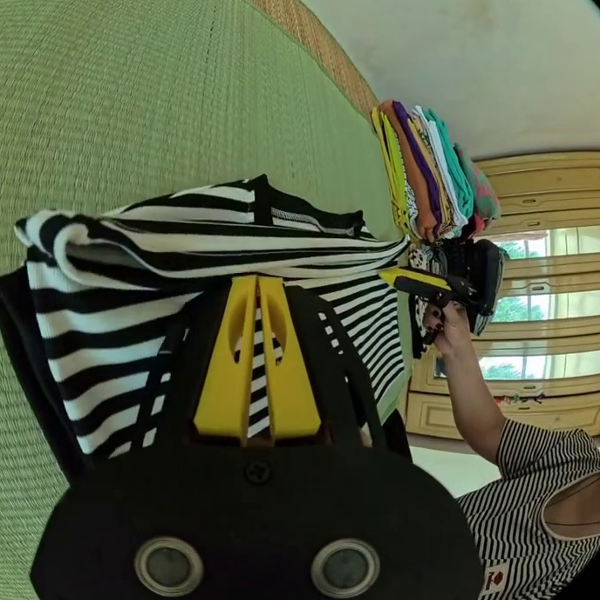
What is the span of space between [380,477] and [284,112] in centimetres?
37.1

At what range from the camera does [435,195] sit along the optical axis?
2.218ft

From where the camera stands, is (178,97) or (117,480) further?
(178,97)

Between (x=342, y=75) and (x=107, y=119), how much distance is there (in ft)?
2.290

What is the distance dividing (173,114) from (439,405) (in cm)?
223.7

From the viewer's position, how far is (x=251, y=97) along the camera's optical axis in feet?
0.729

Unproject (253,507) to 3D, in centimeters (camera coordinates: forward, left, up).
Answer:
(4.1, 0.8, -4.5)

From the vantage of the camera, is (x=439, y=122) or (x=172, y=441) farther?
(x=439, y=122)

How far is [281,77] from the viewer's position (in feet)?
0.894

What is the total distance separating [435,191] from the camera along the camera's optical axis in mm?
672

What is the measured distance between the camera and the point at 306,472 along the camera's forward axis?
50 millimetres

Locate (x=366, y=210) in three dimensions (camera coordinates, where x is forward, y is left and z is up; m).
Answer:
(0.509, -0.150, 0.191)

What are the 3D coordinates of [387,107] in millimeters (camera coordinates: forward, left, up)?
(698, -347, 673)

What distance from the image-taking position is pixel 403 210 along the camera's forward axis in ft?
2.401

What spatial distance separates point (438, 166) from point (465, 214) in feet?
0.558

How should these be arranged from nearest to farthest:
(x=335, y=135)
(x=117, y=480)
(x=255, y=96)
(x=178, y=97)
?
(x=117, y=480) → (x=178, y=97) → (x=255, y=96) → (x=335, y=135)

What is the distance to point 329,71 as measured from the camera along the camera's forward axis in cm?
43.3

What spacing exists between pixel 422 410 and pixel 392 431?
5.233ft

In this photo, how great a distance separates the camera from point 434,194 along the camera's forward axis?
676 millimetres

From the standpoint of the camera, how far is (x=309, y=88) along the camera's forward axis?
0.340 m

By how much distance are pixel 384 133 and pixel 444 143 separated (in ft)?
0.686

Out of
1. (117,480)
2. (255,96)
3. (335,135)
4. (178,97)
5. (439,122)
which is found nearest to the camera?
(117,480)

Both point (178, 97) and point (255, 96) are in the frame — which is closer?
point (178, 97)
